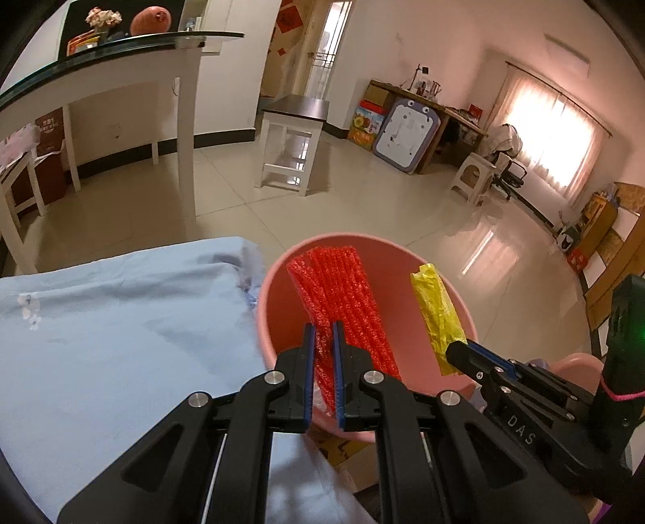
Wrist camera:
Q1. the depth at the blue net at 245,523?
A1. blue net not found

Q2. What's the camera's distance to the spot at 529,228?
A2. 2439 mm

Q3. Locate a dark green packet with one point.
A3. no dark green packet in this image

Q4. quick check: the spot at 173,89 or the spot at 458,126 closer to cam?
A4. the spot at 173,89

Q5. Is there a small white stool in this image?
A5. yes

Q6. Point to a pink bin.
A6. 275,282

